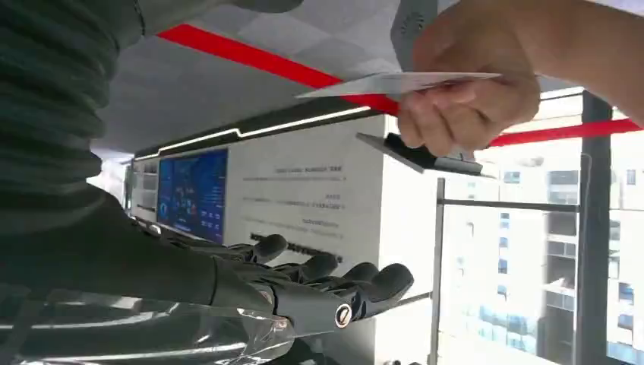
Q: If I'm looking through this camera, how far away is pixel x=387, y=64?
[1] 0.93 m
[2] 1.62 m
[3] 2.81 m
[4] 0.54 m
A: 3
Q: camera to pixel x=357, y=253 distance pls
[1] 3.16 m
[2] 1.46 m
A: 1
Q: camera to pixel x=572, y=222 distance pls
[1] 1.58 m
[2] 4.87 m
[3] 2.78 m
[4] 0.90 m
A: 3
Q: Looking at this photo, what's the depth of pixel x=350, y=130?
[1] 2.28 m
[2] 3.30 m
[3] 4.78 m
A: 2
